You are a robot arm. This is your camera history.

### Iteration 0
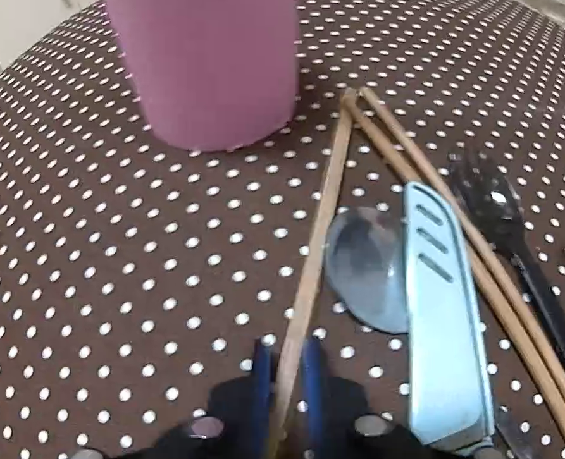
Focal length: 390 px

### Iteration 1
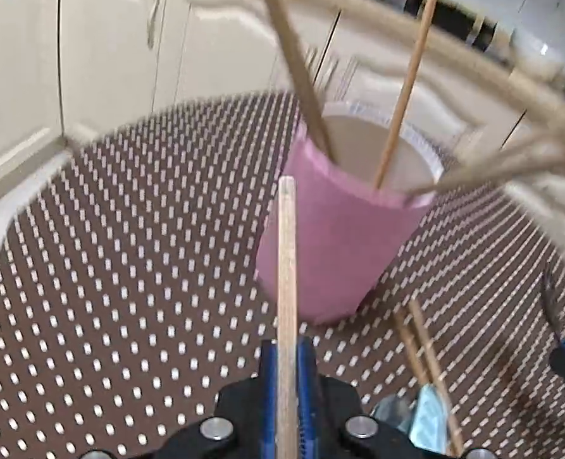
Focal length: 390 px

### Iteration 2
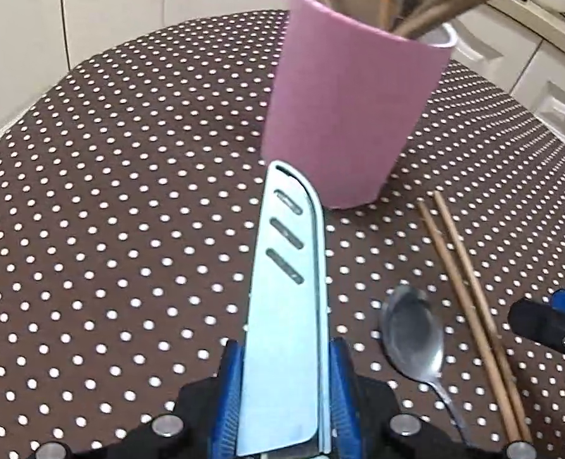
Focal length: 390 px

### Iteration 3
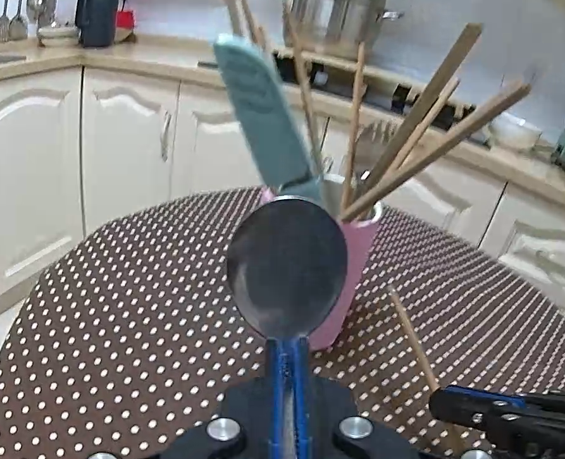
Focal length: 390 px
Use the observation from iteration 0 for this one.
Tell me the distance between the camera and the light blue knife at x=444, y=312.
About 0.117 m.
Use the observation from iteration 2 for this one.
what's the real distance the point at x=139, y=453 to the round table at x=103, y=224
About 0.145 m.
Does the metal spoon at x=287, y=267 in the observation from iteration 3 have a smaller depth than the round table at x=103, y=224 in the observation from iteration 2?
Yes.
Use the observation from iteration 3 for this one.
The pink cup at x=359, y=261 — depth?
About 0.254 m.
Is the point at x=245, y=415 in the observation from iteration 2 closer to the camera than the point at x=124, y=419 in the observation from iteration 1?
Yes.
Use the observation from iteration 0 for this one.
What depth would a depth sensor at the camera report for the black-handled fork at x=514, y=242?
About 0.141 m.
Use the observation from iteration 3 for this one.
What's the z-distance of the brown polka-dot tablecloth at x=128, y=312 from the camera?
About 0.280 m.
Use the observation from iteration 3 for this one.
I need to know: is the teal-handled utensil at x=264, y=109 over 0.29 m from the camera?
No.
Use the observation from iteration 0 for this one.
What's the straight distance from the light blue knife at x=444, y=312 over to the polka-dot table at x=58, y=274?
About 0.148 m.
